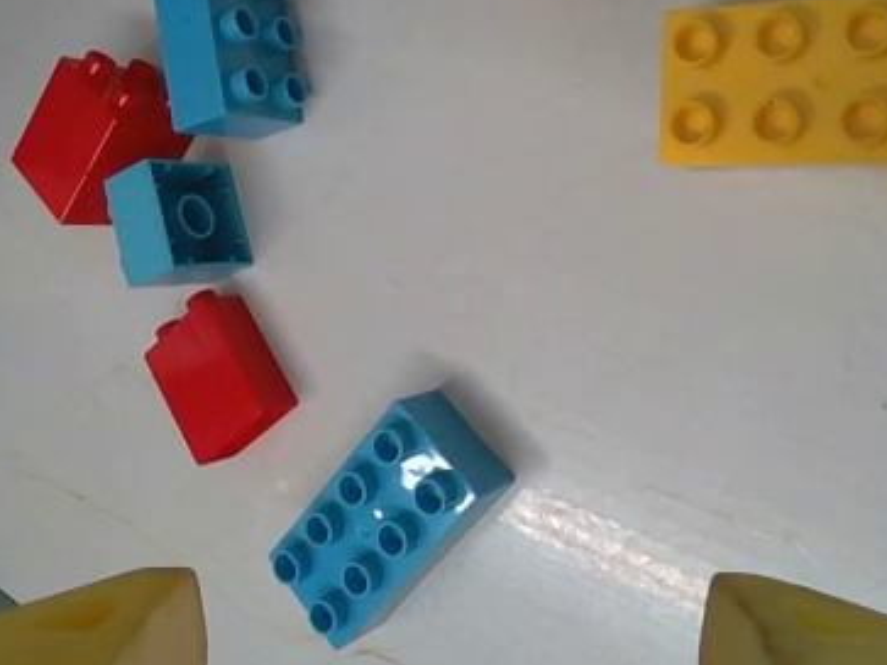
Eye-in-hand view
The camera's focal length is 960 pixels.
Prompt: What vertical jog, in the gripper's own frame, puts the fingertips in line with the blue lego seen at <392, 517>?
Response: 87 mm down

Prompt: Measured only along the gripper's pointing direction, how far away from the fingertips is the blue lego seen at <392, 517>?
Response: 115 mm

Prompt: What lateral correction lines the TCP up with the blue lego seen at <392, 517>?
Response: 14 mm to the left

